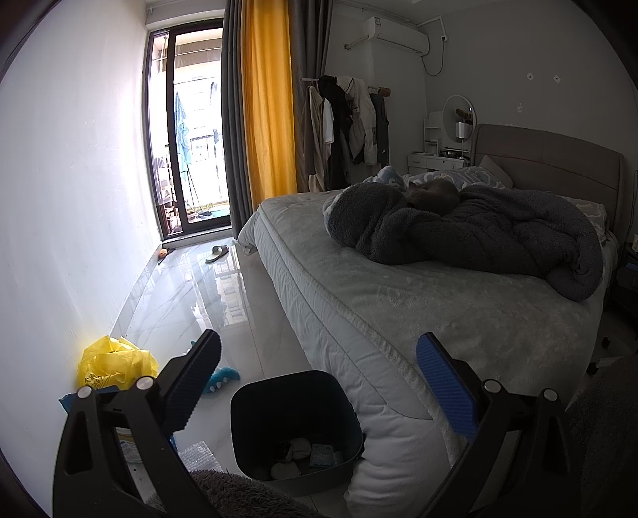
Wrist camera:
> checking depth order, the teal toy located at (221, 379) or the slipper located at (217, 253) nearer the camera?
The teal toy.
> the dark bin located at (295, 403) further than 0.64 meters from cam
Nope.
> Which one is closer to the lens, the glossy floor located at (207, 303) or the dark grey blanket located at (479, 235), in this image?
The dark grey blanket.
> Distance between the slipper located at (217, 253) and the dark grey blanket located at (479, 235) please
1.72 meters.
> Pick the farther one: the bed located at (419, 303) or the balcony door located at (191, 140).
The balcony door.
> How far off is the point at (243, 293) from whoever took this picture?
1.28 meters.
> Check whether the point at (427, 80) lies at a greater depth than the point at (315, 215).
Yep.
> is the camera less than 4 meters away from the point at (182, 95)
Yep.
